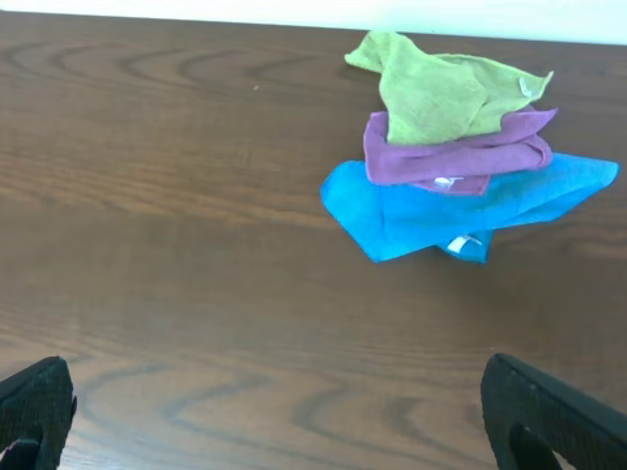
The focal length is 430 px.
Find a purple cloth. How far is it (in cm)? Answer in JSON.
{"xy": [450, 167], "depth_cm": 48.7}
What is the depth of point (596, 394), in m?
0.43
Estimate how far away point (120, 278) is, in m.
0.50
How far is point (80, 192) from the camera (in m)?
0.55
